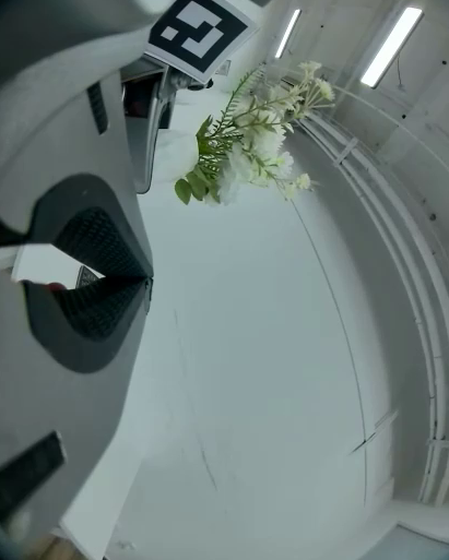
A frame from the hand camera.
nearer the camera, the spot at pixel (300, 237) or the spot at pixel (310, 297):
The spot at pixel (310, 297)
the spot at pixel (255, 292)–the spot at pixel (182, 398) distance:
78 centimeters
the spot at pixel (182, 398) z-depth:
77 centimeters
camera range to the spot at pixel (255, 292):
109 centimeters
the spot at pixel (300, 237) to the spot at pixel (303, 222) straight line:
22 centimeters
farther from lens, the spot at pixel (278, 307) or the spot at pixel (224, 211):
The spot at pixel (224, 211)
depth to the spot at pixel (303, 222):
148 centimeters
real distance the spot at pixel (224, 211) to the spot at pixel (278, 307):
88 centimeters
